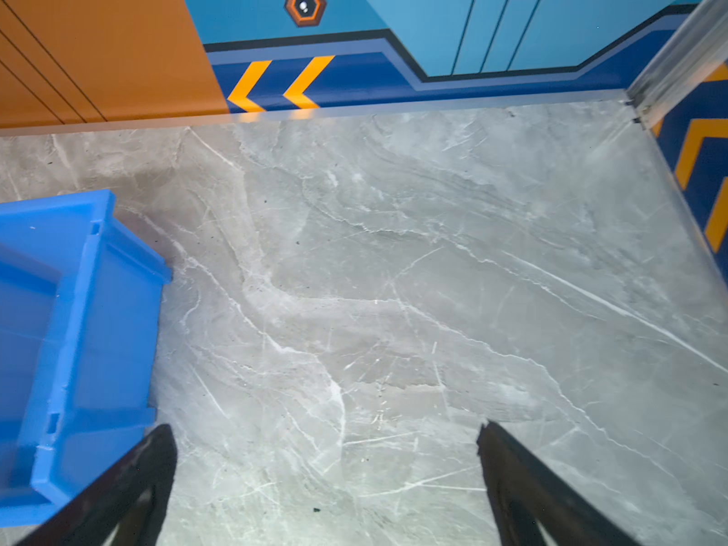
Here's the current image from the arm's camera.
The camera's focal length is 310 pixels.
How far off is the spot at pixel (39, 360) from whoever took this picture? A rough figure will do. Approximately 290 mm.
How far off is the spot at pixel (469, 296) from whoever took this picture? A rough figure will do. Approximately 336 mm.
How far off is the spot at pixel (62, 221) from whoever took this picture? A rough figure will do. Approximately 247 mm.
